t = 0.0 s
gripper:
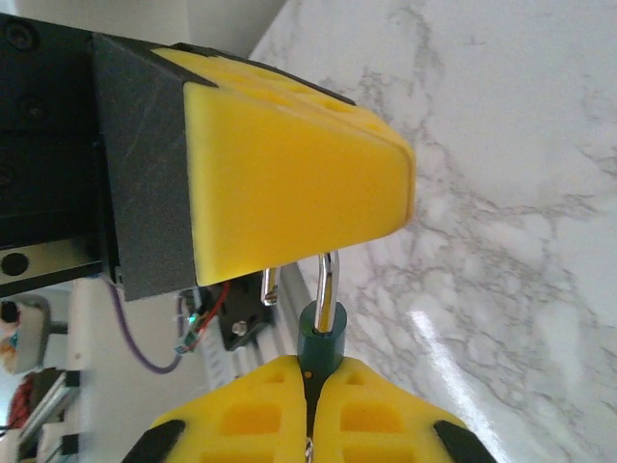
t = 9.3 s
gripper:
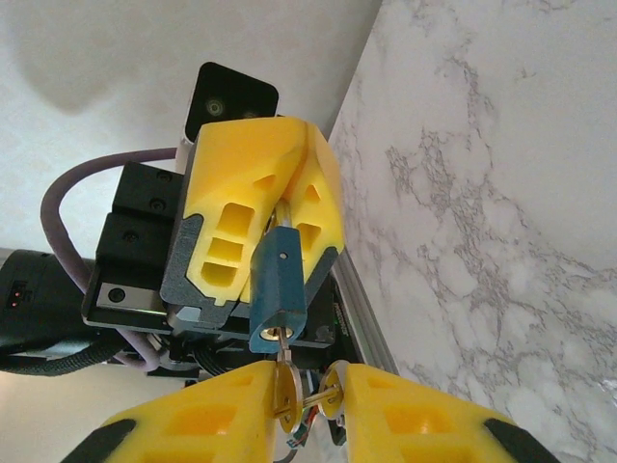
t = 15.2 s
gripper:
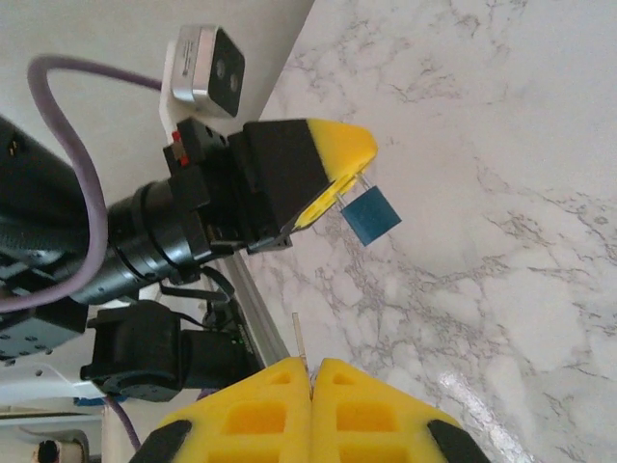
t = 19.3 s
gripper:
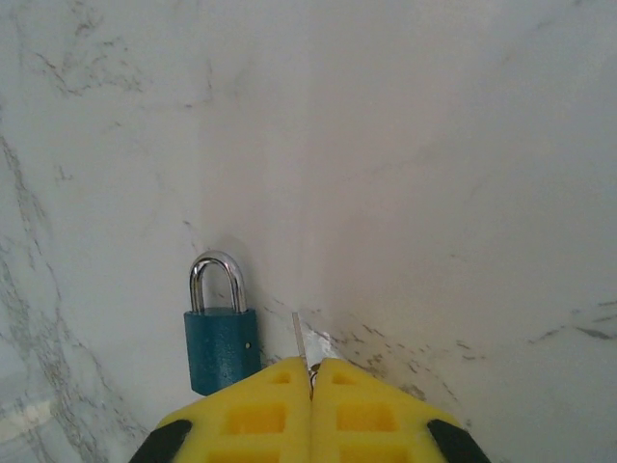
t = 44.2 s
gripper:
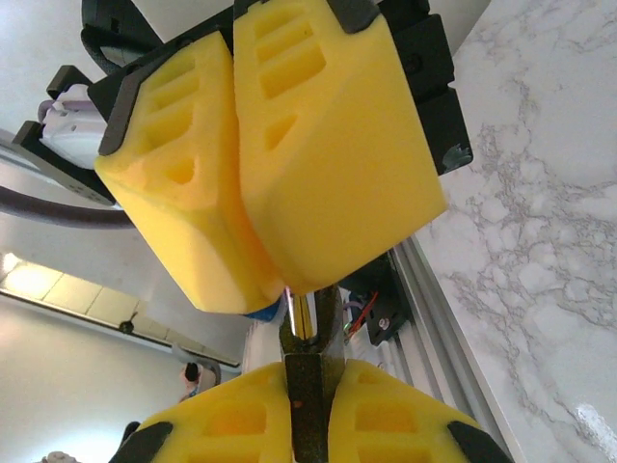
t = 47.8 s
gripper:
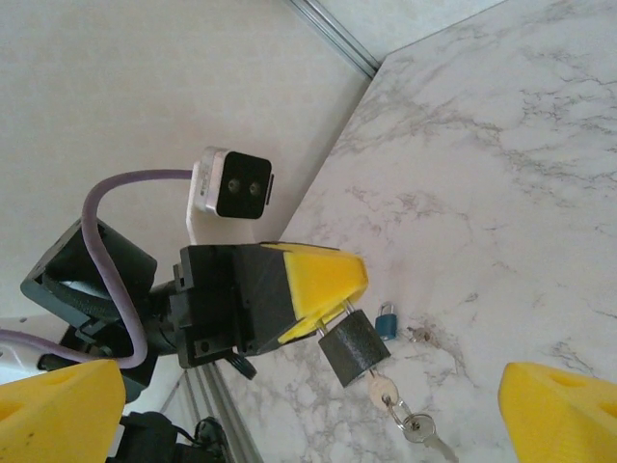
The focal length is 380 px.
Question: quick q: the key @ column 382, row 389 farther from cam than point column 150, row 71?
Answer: No

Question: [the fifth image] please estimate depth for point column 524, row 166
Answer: ~36.3 centimetres

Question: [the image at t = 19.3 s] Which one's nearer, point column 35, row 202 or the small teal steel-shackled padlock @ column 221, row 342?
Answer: The small teal steel-shackled padlock @ column 221, row 342

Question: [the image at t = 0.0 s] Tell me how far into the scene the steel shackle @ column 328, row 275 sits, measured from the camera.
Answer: ~8.1 centimetres

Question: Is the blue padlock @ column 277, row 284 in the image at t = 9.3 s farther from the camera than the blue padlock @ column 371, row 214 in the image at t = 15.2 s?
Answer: No

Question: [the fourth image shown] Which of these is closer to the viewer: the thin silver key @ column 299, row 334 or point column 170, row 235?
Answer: The thin silver key @ column 299, row 334

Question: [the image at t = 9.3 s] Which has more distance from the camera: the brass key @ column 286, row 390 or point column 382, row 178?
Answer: Point column 382, row 178

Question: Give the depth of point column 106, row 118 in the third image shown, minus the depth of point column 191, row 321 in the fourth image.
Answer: 41.6 centimetres

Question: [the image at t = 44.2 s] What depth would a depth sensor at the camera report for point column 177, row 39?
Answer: ~10.1 centimetres

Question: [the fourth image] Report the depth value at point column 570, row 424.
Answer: ~7.3 centimetres

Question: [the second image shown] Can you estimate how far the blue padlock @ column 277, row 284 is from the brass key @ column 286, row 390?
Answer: ~2.5 centimetres

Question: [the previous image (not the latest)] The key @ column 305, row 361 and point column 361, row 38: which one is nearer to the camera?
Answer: Point column 361, row 38

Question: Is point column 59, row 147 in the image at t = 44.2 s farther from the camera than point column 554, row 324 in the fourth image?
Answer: Yes

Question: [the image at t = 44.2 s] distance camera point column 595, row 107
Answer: ~31.7 centimetres

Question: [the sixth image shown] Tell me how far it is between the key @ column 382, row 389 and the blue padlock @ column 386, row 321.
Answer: ~21.2 centimetres

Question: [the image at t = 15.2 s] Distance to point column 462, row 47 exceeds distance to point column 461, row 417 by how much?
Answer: ~6.1 centimetres

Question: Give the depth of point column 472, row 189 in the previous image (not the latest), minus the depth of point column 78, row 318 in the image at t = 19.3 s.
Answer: 25.6 centimetres

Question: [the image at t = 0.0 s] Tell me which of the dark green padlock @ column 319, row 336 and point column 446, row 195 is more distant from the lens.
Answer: Point column 446, row 195

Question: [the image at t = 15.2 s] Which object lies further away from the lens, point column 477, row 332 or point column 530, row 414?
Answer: Point column 477, row 332

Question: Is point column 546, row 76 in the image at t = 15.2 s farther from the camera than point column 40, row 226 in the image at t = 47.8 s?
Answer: No

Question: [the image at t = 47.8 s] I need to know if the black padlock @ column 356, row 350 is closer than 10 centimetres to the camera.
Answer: No

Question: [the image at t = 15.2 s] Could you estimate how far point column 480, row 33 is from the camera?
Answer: ~27.3 centimetres

